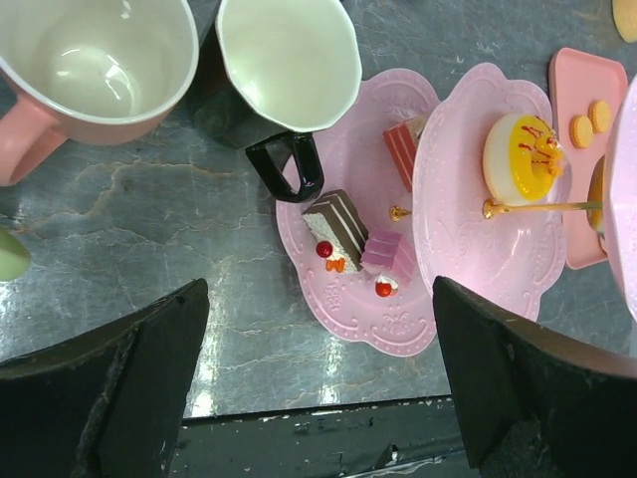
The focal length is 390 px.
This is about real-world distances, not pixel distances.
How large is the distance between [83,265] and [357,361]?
0.786ft

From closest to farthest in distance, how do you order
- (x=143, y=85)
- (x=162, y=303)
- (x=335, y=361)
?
(x=162, y=303) < (x=143, y=85) < (x=335, y=361)

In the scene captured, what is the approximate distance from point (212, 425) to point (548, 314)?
0.468 m

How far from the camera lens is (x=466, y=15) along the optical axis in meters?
0.437

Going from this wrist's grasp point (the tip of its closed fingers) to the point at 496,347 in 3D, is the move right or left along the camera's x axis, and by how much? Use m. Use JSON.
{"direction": "right", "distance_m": 0.044}

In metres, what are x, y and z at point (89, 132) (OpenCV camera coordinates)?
(-0.110, -0.050, 0.181)

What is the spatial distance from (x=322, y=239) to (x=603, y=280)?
55.0 centimetres

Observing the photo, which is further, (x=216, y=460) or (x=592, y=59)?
(x=592, y=59)

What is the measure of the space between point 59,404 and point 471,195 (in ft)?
0.876

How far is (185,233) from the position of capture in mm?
280

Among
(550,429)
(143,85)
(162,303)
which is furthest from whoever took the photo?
(143,85)

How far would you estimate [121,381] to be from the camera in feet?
0.285

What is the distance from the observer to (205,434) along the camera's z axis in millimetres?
288

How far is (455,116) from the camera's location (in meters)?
0.248

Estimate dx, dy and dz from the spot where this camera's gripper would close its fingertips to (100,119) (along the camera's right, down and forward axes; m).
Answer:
(-0.092, -0.071, 0.013)

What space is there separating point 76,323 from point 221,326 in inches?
3.73

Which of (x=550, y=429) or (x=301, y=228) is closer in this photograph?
(x=550, y=429)

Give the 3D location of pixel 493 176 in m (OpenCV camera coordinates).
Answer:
(0.119, -0.045, 0.275)

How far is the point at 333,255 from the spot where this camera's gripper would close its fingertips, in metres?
0.171

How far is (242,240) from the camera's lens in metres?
0.302

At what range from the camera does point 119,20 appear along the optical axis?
8.30 inches

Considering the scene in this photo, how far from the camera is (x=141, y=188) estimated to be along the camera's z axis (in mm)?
264

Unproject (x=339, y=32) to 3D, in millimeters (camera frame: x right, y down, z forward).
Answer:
(9, -118, 220)

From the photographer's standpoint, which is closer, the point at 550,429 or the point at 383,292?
the point at 550,429

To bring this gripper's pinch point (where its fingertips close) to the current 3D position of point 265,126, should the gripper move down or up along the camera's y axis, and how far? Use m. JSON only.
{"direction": "up", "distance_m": 0.079}

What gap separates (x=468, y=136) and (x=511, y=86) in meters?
0.059

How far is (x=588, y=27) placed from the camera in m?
0.586
